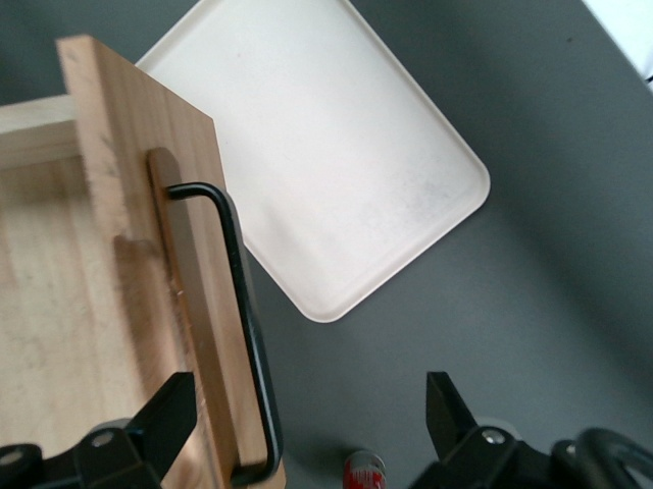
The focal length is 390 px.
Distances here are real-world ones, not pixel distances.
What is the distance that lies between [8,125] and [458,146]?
0.397 meters

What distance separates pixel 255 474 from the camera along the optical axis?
0.216 metres

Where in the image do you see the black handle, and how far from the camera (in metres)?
(251, 328), 0.209 metres

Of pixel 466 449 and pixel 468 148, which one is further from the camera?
pixel 468 148

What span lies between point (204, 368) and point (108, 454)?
11.8 cm

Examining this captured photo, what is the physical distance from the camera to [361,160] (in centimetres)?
45.6

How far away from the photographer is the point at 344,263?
18.54 inches

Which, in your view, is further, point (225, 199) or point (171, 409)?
point (225, 199)

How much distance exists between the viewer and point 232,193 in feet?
1.549

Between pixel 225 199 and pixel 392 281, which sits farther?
pixel 392 281

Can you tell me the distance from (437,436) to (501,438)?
0.109 ft

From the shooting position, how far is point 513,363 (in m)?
0.468

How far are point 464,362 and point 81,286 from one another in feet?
1.336

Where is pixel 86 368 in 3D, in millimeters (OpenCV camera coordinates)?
(-181, 91, 287)

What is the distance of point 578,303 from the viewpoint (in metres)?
0.454

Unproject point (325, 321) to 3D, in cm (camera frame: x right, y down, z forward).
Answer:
(-0.6, 9.3, 47.9)

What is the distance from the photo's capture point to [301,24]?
0.445m

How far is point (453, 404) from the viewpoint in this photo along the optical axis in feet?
0.370
